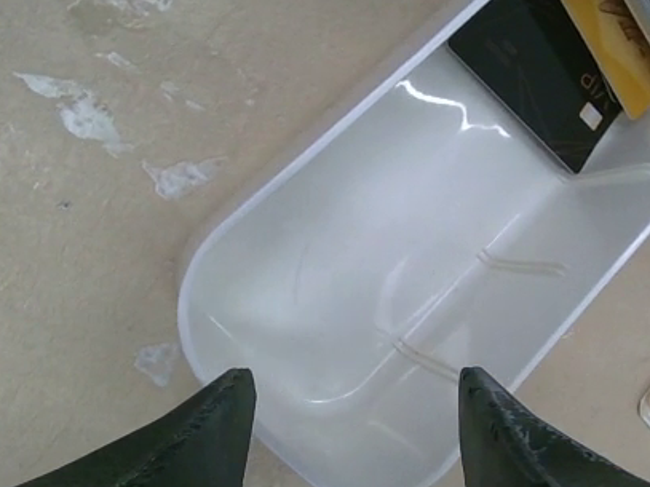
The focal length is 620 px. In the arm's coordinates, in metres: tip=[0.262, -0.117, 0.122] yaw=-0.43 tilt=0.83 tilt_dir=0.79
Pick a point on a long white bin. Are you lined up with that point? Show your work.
Long white bin: at (419, 246)
Spot straight below the gripper: (270, 323)
Gap right in the image ≈ 0.065 m
Gap up in the image ≈ 0.030 m
Image right, in the arm's axes = (cos(yaw), sin(yaw)) = (cos(-0.43), sin(-0.43)) = (0.909, -0.417)
Image up, in the arm's axes = (-sin(yaw), cos(yaw)) = (0.417, 0.909)
Move = gap right * image right + gap up * image up = 0.065 * (0.909, -0.417) + 0.030 * (0.417, 0.909) = (0.072, 0.000) m
Goal = tip + move = (0.262, -0.117) + (0.072, 0.000) = (0.334, -0.117) m
Length of the move = sqrt(0.072^2 + 0.000^2) = 0.072 m
Lined up (within 0.02 m)? 0.072 >= 0.02, so no
